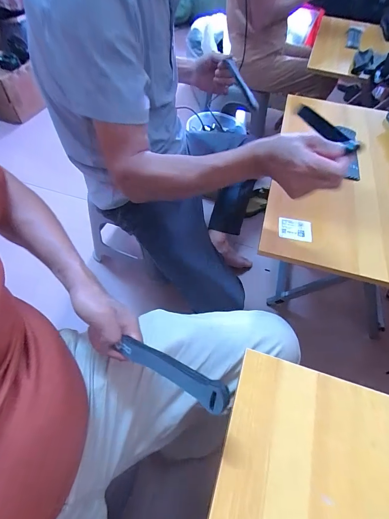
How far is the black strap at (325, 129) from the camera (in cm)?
42.0
